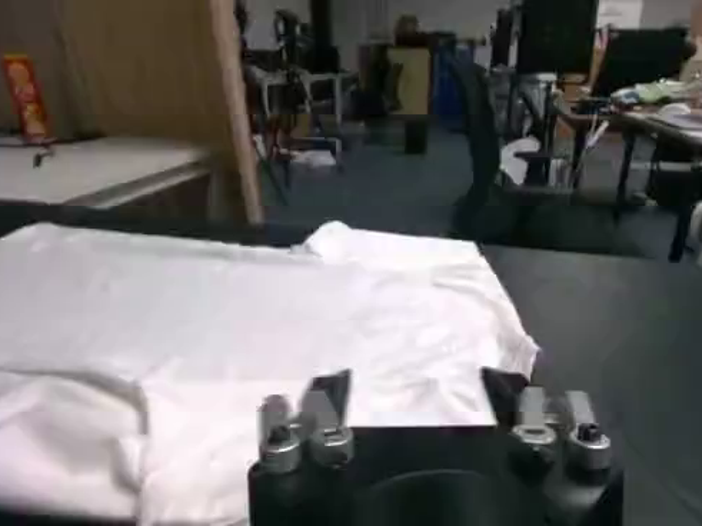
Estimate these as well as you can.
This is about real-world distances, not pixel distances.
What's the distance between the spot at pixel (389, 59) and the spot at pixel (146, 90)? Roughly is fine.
approx 5620 millimetres
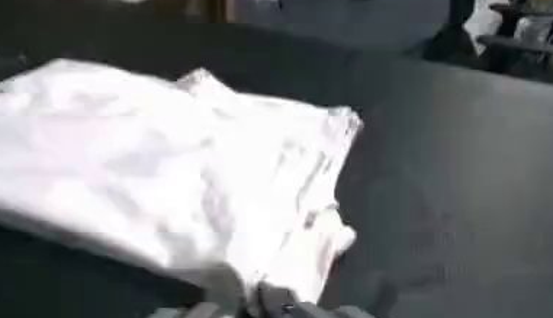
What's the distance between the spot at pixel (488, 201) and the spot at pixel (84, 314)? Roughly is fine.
approx 281 millimetres
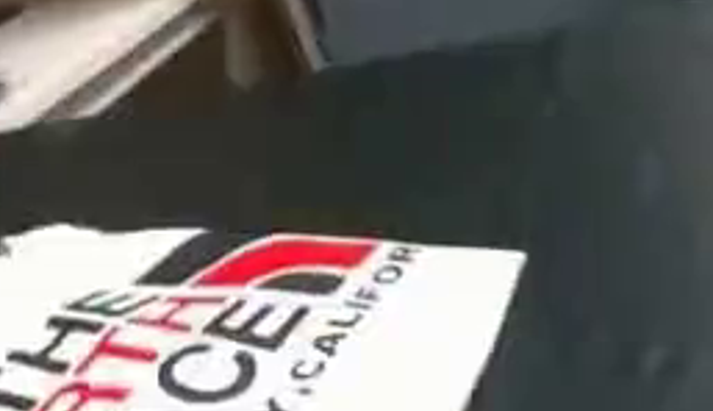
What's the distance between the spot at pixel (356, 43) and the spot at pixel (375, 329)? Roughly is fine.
approx 3515 millimetres
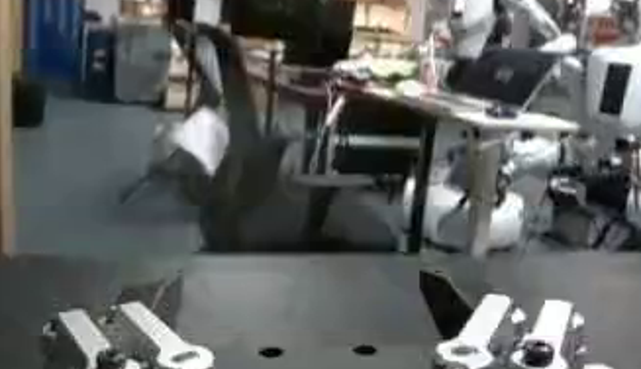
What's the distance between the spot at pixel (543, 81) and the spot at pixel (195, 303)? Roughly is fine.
approx 1634 millimetres
